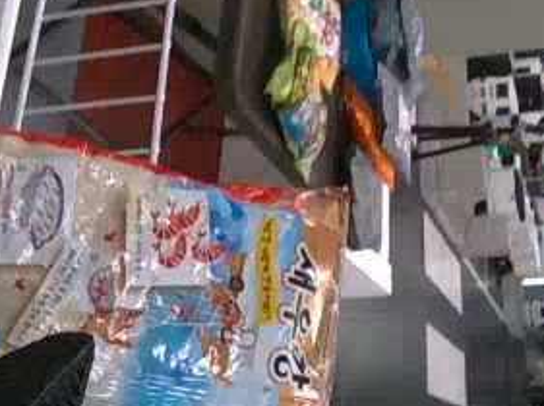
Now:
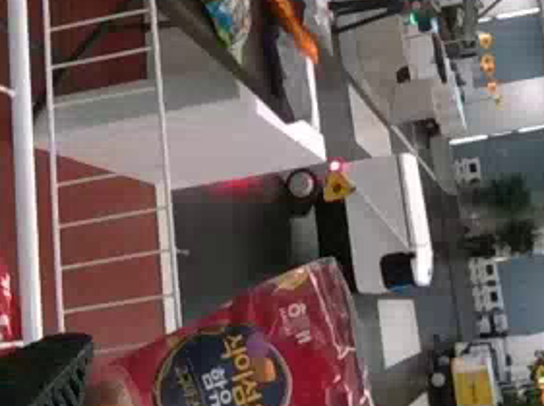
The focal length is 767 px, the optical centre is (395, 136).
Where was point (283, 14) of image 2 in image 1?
[362, 132]
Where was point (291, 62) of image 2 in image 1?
[364, 185]
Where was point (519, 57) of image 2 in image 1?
out of view
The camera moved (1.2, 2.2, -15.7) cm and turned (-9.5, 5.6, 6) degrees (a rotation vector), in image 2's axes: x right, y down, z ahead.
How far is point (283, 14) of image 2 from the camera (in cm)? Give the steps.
In image 1: (362, 132)
Lens distortion: small
Corrected for the turn = (362, 132) rotated by (9.5, -5.6, -6) degrees = (278, 11)
Disparity in x = 278 − 283 = -5 px, too small to triangulate
Depth ≈ 172.0 cm
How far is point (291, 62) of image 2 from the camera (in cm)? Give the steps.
In image 1: (364, 185)
Lens distortion: small
Corrected for the turn = (364, 185) rotated by (9.5, -5.6, -6) degrees = (287, 64)
Disparity in x = 287 − 291 = -4 px, too small to triangulate
Depth ≈ 182.9 cm
